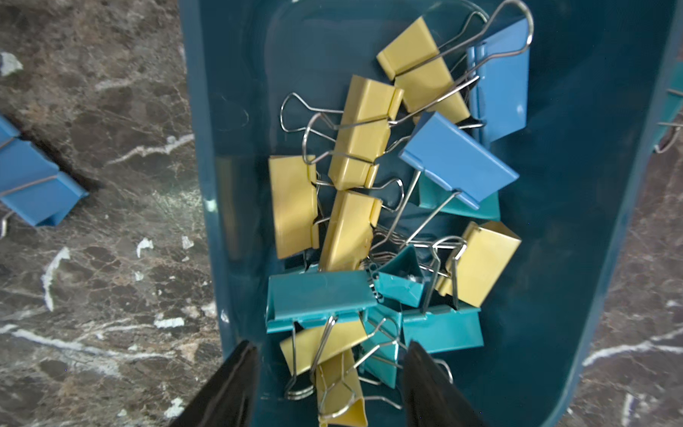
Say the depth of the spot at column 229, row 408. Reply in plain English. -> 2.5 inches, roughly.
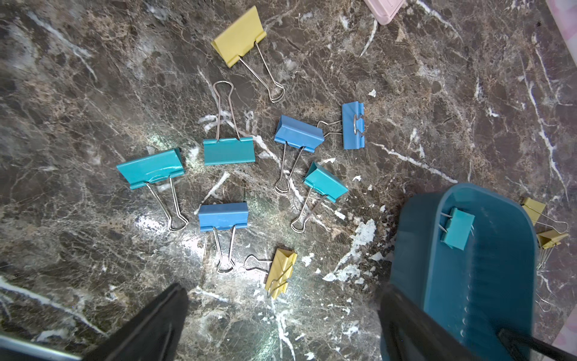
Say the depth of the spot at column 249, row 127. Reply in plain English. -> 8.7 inches, roughly.
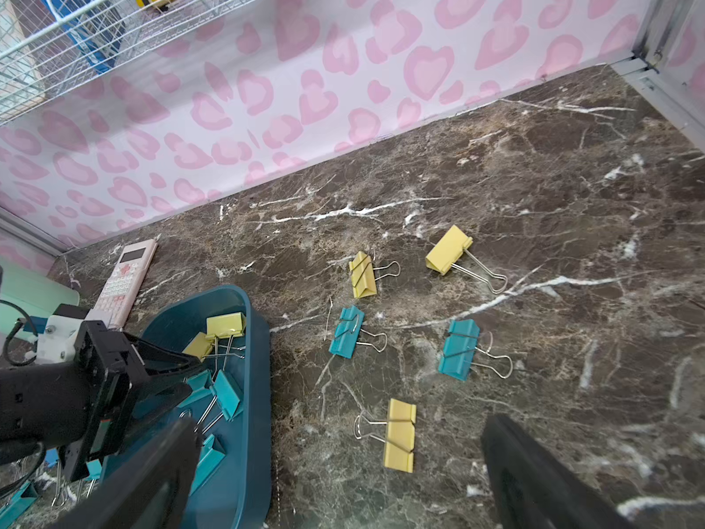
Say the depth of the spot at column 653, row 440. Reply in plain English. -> 9.0 inches, roughly.
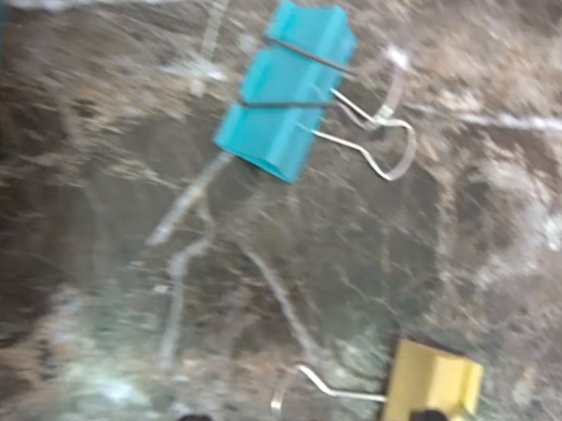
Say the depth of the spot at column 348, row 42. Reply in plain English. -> 7.0 inches, roughly.
